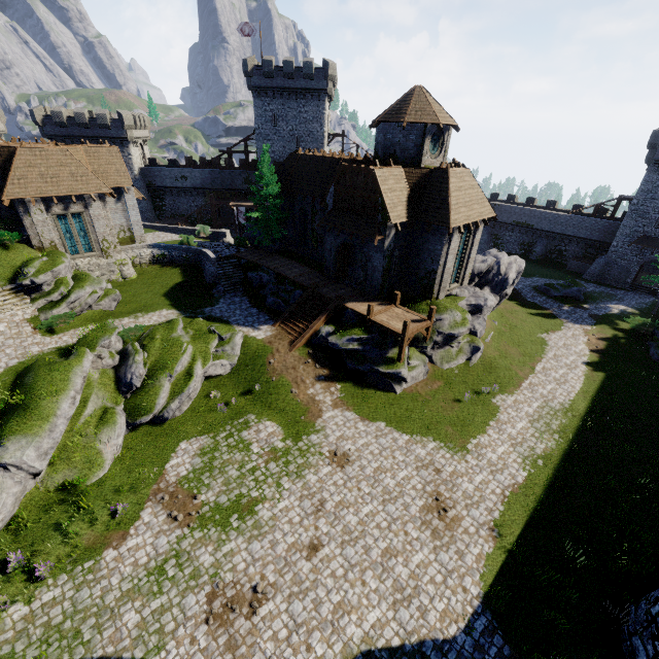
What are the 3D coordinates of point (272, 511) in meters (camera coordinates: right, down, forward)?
(-2.61, 8.30, 15.05)

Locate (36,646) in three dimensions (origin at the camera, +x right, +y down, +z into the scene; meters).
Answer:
(-9.67, 10.45, 10.88)

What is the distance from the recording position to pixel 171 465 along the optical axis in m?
16.8

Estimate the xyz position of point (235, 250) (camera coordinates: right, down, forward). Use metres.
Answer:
(-9.88, -8.26, 34.56)

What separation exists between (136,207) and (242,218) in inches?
720

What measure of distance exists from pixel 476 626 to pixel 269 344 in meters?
18.1

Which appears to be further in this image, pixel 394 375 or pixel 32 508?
pixel 394 375

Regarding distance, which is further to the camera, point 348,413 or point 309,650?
point 348,413

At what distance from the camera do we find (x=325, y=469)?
55.9 feet

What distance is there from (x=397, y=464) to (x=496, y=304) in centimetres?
1937

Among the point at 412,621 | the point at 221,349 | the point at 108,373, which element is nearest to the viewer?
the point at 412,621

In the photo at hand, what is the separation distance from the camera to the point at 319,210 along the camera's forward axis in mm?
31109

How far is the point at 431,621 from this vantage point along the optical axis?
1198 cm

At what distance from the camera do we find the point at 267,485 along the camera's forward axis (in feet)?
53.0

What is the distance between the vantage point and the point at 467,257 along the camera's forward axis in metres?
26.8

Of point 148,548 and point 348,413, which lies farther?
point 348,413

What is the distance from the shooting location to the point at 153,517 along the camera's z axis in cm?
1459

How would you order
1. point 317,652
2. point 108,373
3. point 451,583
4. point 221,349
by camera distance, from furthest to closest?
point 221,349 → point 108,373 → point 451,583 → point 317,652

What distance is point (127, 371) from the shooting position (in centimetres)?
1916

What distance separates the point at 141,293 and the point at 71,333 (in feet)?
25.3

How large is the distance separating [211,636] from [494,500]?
42.9 feet

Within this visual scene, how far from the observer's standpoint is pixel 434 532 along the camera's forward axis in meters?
14.5

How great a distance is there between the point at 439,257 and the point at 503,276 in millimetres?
8784
